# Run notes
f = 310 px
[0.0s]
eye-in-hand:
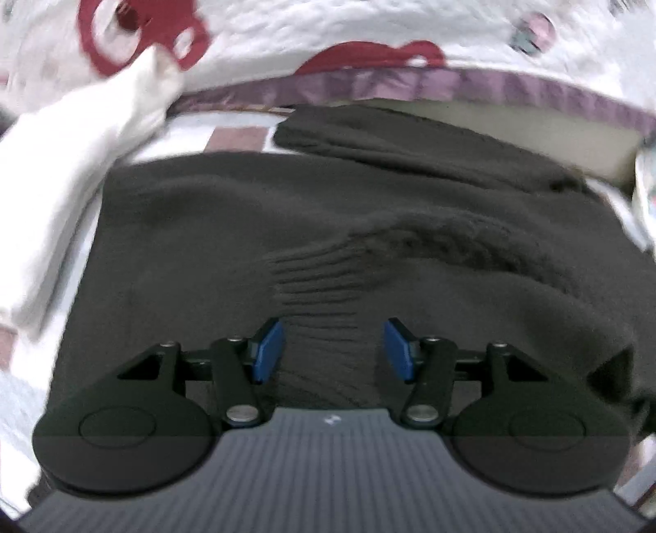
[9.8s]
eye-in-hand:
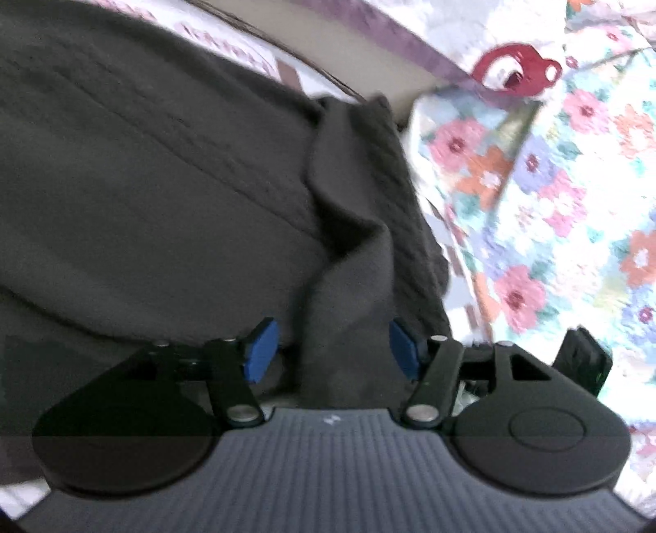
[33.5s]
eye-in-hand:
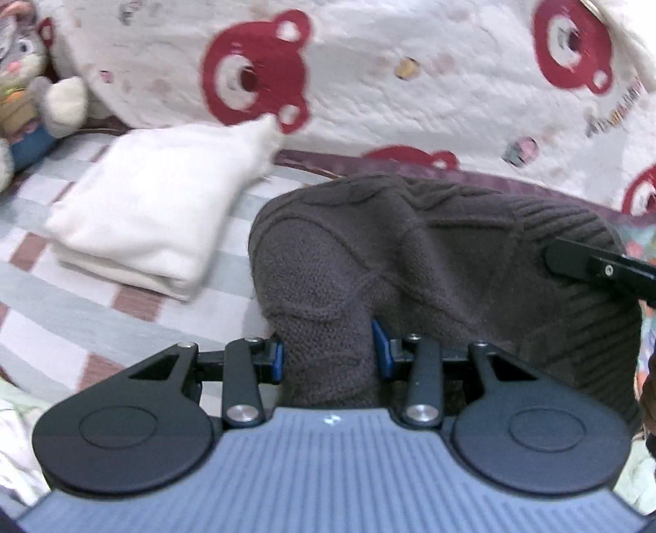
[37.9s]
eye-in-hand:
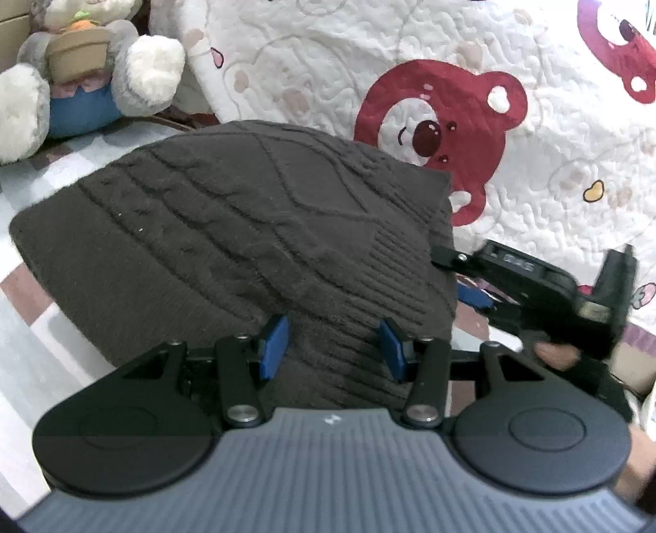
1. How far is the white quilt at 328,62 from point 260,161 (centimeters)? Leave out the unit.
26.5
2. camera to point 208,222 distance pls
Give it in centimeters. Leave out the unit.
14.8
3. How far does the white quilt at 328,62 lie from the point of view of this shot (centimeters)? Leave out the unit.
36.5
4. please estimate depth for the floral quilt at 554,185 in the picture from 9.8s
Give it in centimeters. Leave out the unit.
62.2
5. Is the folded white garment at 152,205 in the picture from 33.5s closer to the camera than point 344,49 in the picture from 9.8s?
Yes.
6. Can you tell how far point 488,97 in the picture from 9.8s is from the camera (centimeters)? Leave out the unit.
55.8
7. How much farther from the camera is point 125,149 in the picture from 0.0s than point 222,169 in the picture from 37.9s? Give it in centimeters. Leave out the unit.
10.8
